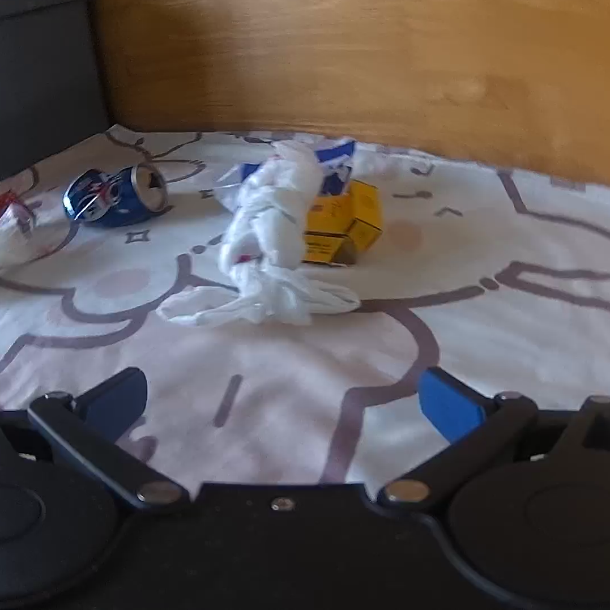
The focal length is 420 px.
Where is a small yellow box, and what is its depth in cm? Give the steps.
Pixel: (341, 225)
Edge pixels: (340, 265), (346, 192)
Size in pixels = √((346 − 340)² + (265 − 192)²) = 73 px
Real size ≈ 5.3 cm
Distance from the camera = focal length × real size / size in pixels = 420 × 5.3 / 73 = 30.5 cm
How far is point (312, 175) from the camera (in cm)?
28.8
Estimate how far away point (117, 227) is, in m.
0.411
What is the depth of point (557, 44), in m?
0.298
